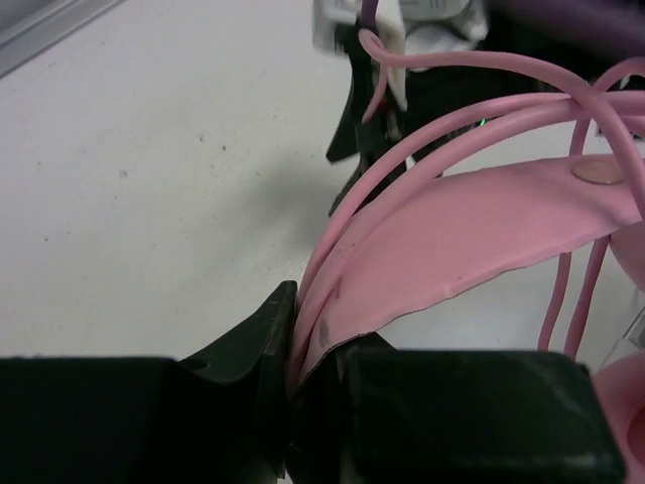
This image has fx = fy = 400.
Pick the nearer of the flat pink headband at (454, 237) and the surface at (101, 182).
The flat pink headband at (454, 237).
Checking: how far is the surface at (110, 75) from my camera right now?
0.426 m.
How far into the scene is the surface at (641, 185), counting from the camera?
0.086 m.
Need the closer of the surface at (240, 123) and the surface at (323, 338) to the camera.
The surface at (323, 338).
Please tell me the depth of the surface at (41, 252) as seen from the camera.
0.379 m.
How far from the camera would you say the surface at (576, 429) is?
0.030 m.
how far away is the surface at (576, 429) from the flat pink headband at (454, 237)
0.066 m.
